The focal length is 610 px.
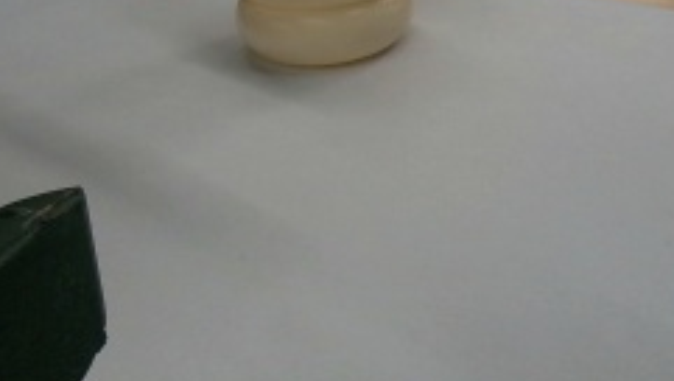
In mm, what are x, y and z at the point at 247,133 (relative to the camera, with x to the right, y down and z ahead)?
(-42, -27, 289)

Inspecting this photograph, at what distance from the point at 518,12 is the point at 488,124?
14.3 centimetres

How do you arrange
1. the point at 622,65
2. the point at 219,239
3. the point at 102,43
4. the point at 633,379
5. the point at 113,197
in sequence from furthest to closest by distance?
the point at 102,43 > the point at 622,65 > the point at 113,197 > the point at 219,239 > the point at 633,379

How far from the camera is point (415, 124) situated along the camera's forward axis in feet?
0.923

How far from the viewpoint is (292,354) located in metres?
0.178

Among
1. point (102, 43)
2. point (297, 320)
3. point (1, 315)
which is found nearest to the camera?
point (1, 315)

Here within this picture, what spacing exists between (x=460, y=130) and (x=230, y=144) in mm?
105

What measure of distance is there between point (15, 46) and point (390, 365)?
0.362 metres

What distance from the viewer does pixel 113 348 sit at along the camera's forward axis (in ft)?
0.616

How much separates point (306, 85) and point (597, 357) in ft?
0.689

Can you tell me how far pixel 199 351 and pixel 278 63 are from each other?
20.4 centimetres

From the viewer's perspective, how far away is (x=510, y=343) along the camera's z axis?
0.173 metres

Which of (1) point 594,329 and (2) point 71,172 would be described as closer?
(1) point 594,329

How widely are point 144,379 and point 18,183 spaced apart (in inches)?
5.51

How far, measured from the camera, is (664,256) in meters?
0.195

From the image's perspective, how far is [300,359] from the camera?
6.95 inches

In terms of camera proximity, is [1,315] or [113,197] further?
[113,197]

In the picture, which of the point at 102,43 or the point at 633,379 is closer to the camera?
the point at 633,379

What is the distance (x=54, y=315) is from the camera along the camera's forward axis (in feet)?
0.258

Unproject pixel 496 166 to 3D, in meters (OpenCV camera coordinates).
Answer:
(0.065, -0.010, 0.247)

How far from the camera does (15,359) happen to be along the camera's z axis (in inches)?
2.79

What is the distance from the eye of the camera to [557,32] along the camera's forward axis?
35.4cm

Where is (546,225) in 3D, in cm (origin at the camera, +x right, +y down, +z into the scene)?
(7.5, 1.3, 21.4)
